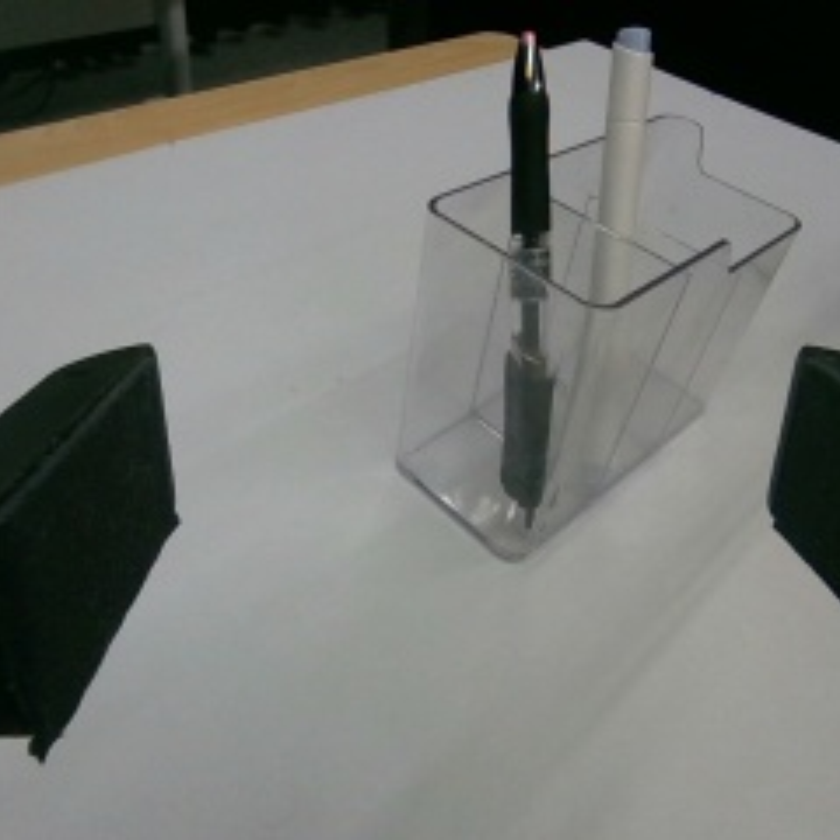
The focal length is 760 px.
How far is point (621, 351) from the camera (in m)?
0.200
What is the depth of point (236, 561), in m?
0.238
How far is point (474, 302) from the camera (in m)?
0.205
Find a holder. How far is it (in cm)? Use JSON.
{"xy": [645, 330], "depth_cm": 20.2}
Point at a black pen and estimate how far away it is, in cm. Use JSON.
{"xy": [526, 376], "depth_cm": 20.4}
